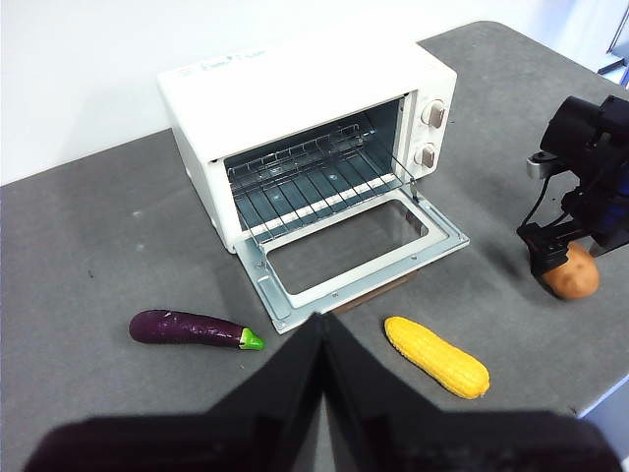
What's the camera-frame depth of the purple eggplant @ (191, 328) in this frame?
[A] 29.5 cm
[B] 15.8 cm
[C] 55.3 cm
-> C
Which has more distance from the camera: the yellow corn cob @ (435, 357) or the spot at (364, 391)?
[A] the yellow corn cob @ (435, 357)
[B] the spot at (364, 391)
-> A
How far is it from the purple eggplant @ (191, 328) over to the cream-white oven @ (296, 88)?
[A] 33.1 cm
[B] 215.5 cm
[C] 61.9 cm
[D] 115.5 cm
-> A
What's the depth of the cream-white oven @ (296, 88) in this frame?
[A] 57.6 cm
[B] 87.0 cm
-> A
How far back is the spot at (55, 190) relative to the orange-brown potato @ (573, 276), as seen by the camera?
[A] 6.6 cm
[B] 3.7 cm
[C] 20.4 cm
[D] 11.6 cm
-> C
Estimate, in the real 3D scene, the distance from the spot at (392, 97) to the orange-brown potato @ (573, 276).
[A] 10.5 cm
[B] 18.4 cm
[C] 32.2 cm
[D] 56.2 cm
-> C
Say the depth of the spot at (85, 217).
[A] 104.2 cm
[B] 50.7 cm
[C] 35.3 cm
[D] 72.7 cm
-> D
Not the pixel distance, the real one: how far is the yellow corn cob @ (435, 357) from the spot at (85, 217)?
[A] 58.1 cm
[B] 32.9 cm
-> A
